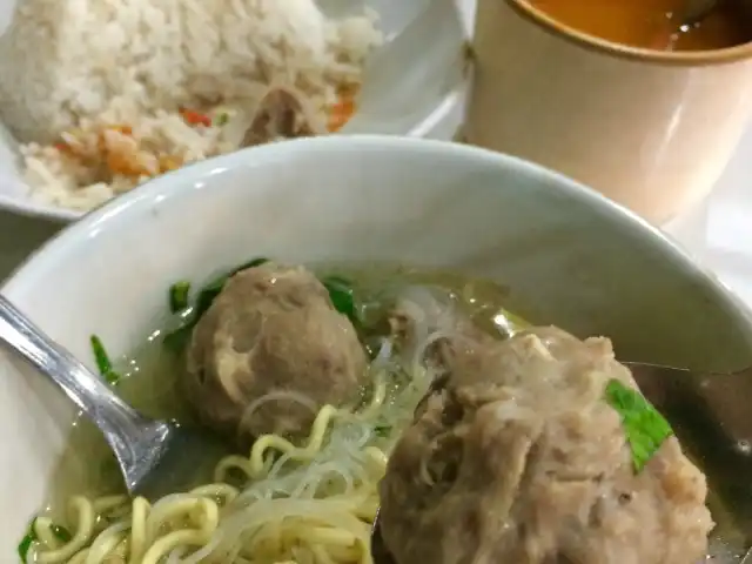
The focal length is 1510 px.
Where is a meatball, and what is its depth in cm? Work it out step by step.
Location: (272, 355)
Edges: (196, 409), (335, 310)
Apparent size = √((335 − 196)² + (409 − 310)²) = 171 px
Real size ≈ 3.6 cm
Distance from the camera = focal length × real size / apparent size = 1510 × 3.6 / 171 = 31.8 cm
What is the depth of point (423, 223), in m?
0.345
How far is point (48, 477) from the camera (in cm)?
31.0
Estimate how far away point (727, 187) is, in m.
0.415
